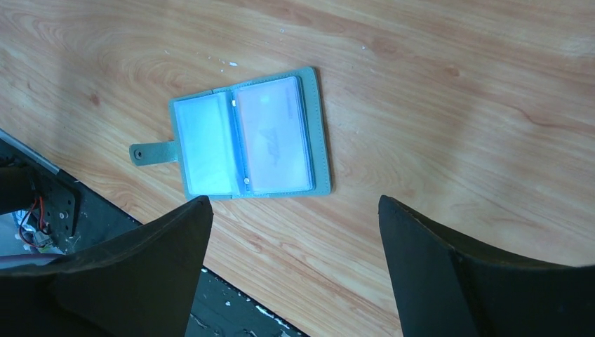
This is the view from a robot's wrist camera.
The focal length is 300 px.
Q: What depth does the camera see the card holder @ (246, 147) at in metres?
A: 0.268 meters
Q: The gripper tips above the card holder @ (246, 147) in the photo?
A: no
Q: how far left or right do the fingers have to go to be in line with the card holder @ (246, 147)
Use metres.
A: left 0.042 meters
